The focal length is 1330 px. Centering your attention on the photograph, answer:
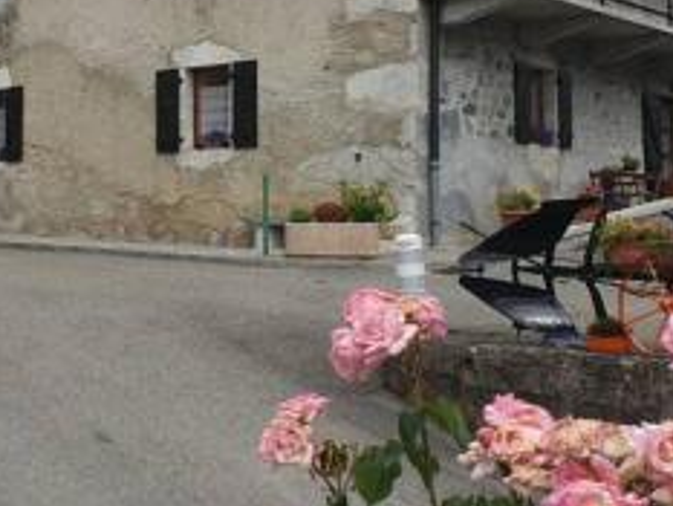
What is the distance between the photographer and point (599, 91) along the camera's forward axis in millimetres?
20783

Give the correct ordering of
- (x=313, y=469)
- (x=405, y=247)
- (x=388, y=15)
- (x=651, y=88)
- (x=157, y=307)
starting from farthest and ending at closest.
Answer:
(x=651, y=88), (x=388, y=15), (x=157, y=307), (x=405, y=247), (x=313, y=469)

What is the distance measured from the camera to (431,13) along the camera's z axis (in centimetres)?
1682

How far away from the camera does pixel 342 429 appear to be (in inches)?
298

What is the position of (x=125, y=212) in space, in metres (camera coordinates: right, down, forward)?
(-3.04, -0.58, 19.11)

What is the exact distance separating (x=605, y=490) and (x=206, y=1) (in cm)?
1678

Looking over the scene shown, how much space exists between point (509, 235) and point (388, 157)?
9.15 meters

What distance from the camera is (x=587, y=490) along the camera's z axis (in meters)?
2.14

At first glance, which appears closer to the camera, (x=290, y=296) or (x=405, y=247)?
(x=405, y=247)

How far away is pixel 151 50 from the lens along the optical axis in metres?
18.9

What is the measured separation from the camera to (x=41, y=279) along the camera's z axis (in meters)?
13.3

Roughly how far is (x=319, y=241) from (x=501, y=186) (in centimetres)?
336

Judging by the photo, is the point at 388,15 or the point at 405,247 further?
the point at 388,15

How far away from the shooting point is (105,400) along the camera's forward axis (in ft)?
26.1

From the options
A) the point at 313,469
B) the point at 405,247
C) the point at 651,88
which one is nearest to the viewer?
the point at 313,469

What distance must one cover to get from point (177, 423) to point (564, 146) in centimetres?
1314

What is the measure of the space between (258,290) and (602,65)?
33.2ft

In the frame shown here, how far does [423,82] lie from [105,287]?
5.80 m

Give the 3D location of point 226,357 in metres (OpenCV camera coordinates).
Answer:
(-0.77, 0.72, 9.33)

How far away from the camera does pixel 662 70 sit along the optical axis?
73.2 ft

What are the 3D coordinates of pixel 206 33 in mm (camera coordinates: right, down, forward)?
(-1787, -3042, 18322)

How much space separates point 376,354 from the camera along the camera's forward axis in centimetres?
247
